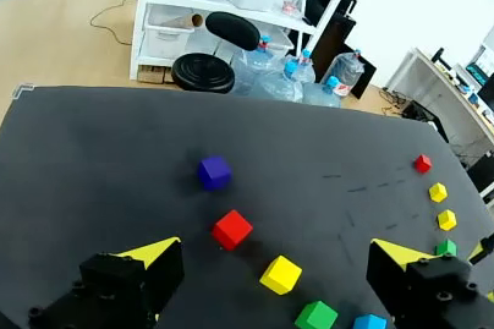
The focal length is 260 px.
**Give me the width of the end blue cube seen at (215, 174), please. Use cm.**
approx. 3.6 cm

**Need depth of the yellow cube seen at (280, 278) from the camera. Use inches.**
approx. 9.6 in

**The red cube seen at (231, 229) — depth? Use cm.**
approx. 26.1 cm

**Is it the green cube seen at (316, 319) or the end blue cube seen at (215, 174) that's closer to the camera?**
the green cube

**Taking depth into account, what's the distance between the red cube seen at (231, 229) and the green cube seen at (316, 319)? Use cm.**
approx. 13.4 cm

